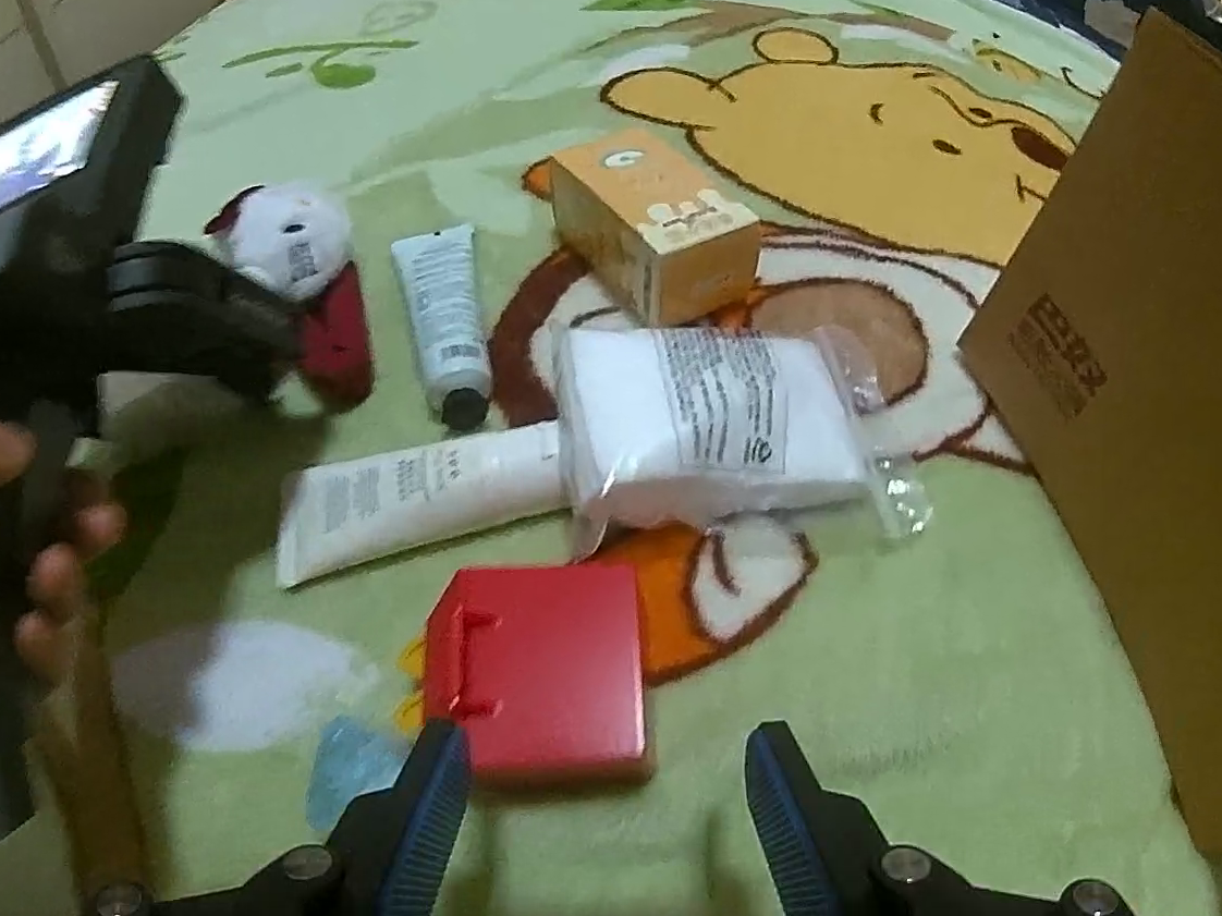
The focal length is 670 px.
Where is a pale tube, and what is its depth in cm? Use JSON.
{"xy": [347, 513], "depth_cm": 20.6}
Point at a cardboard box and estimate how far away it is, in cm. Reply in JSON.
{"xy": [674, 247], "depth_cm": 21.5}
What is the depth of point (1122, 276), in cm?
14.6
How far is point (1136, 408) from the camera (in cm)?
15.9
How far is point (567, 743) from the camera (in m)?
0.149
